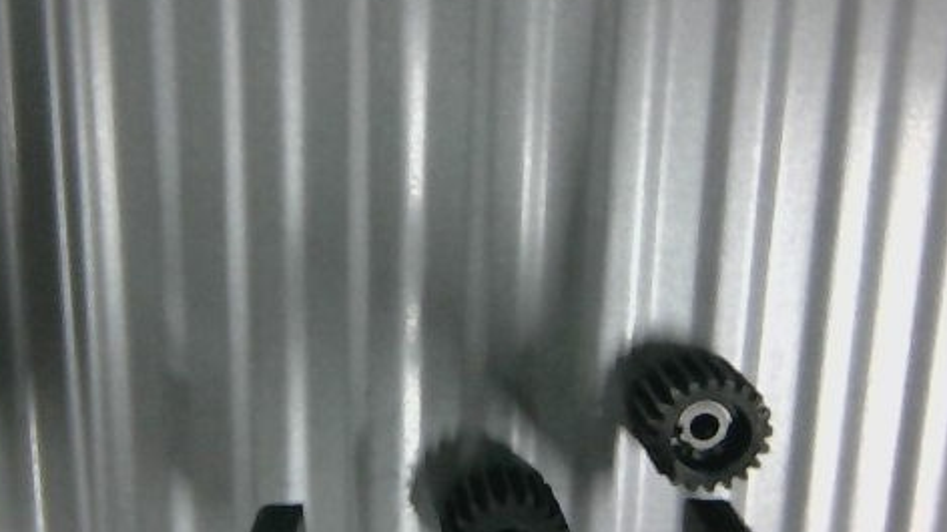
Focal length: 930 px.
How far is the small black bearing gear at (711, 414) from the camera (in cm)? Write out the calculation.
True size ≈ 2.4 cm
Edge pixels: (627, 419), (770, 411)
Size in the image = sqrt((770 - 627)^2 + (419 - 411)^2) = 143 px
Distance from the camera = focal length * true size / size in the image = 930 * 2.4 / 143 = 15.6 cm
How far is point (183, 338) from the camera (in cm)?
15.9
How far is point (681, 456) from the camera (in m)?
0.157
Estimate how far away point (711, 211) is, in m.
0.160
